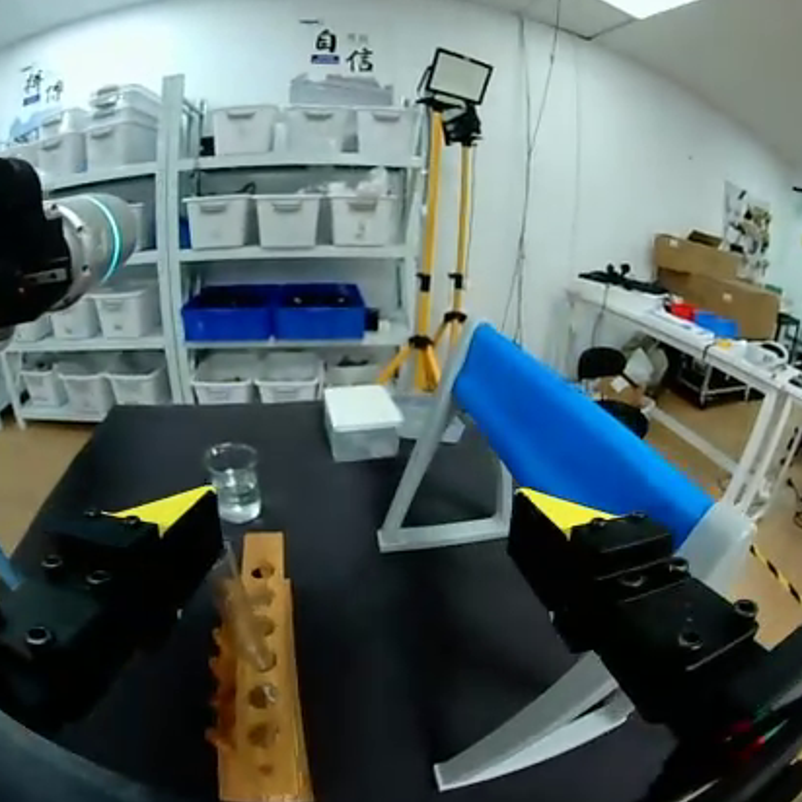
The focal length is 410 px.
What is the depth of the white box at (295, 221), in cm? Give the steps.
True size ≈ 25.1 cm
Opposite edges: (259, 221), (318, 221)
Size in pixels = 318 − 259 = 59 px
Distance from the camera = focal length × true size ÷ size in pixels = 410 × 25.1 ÷ 59 = 174.4 cm
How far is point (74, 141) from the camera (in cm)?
143.5
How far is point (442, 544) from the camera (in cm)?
43.5
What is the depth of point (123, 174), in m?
1.520
